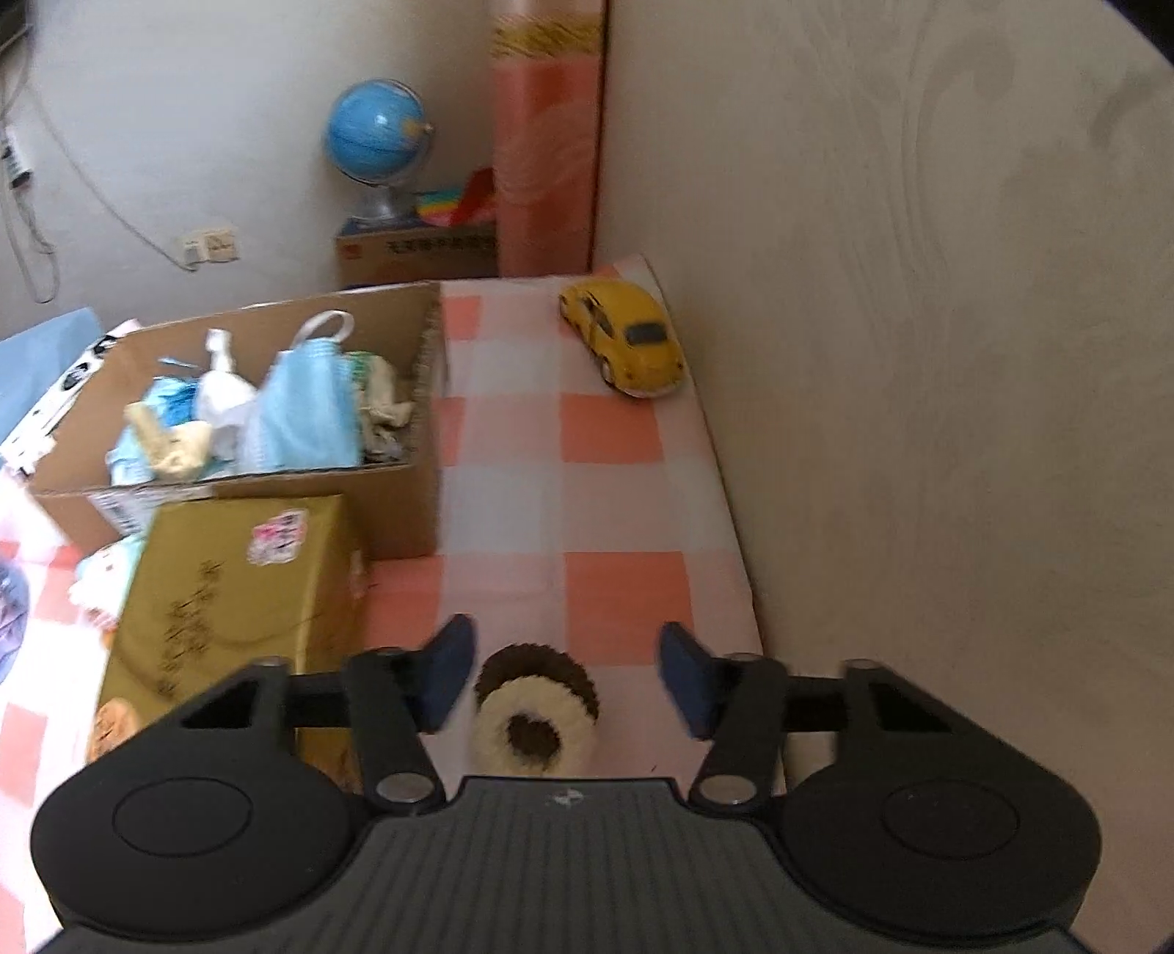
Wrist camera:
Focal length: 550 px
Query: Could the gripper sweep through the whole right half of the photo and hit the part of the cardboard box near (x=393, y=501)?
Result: no
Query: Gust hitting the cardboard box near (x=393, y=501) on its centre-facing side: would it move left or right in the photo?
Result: left
